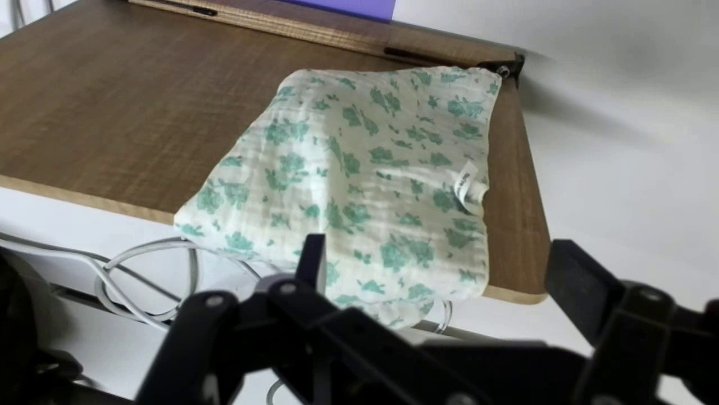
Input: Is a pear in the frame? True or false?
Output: False
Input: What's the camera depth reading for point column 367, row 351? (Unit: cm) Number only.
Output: 8.4
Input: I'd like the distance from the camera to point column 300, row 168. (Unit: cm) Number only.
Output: 21.9
